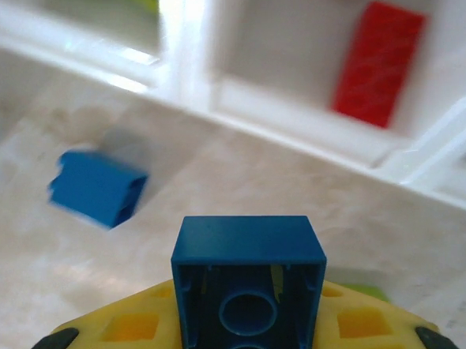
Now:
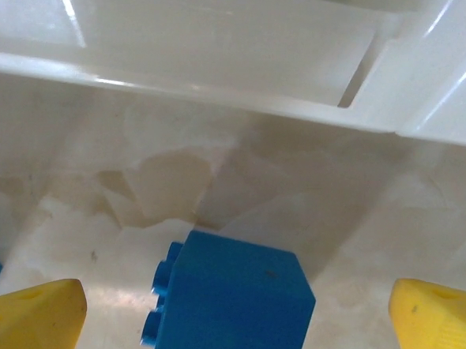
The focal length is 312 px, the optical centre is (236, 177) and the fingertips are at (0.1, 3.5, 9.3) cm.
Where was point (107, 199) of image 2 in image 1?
[55, 125]
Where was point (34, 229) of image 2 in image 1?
[13, 135]
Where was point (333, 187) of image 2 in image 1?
[174, 141]
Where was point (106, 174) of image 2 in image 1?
[57, 111]
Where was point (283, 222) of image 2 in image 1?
[146, 155]
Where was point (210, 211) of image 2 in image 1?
[109, 141]
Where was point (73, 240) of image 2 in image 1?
[33, 145]
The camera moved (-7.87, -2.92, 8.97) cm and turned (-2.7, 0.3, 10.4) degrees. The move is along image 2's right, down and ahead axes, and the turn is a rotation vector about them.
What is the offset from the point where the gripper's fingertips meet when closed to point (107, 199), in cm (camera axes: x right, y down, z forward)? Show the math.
In image 1: (55, 125)
Lens distortion: small
With the camera's turn undone = (55, 125) rotated by (2.7, -0.3, -10.4) degrees = (44, 144)
Parallax in x = 44 - 107 = -63 px
Pixels from centre = 44 - 236 = -192 px
Depth = (focal length × move right - pixels from centre × move ahead) / parallax = (312 × (-7.87) - (-192) × 8.97) / (-63) = (-2455.44 - (-1722.24)) / (-63) = -733.2 / (-63) = 11.6 cm
Right of the camera = (x - centre x) × depth / focal length = (107 - 236) × 11.6 / 312 = -4.8 cm
Down from the camera = (y - centre y) × depth / focal length = (199 - 177) × 11.6 / 312 = 0.8 cm
Offset = (right, down, depth) - fingertips = (-4.8, 0.8, 11.6) - (0.1, 3.5, 9.3) = (-4.9, -2.7, 2.3) cm
Would the fingertips close on that exact spot? no
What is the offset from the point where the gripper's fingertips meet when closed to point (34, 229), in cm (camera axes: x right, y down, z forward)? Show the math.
In image 1: (13, 135)
Lens distortion: small
With the camera's turn undone = (13, 135) rotated by (2.7, -0.3, -10.4) degrees = (4, 161)
Parallax in y = 161 - 229 = -68 px
Pixels from centre = 161 - 177 = -16 px
Depth = (focal length × move down - pixels from centre × move ahead) / parallax = (312 × (-2.92) - (-16) × 8.97) / (-68) = (-911.04 - (-143.52)) / (-68) = -767.52 / (-68) = 11.3 cm
Right of the camera = (x - centre x) × depth / focal length = (34 - 236) × 11.3 / 312 = -7.3 cm
Down from the camera = (y - centre y) × depth / focal length = (229 - 177) × 11.3 / 312 = 1.9 cm
Offset = (right, down, depth) - fingertips = (-7.3, 1.9, 11.3) - (0.1, 3.5, 9.3) = (-7.4, -1.6, 2.0) cm
Would the fingertips close on that exact spot? no
